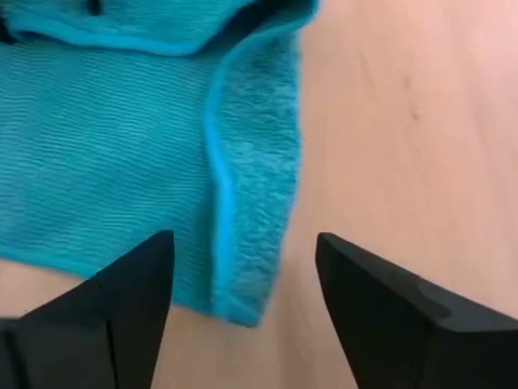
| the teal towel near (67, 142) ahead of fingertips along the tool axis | 3.2 cm |
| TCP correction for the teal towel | 6.6 cm to the left, then 2.9 cm up |
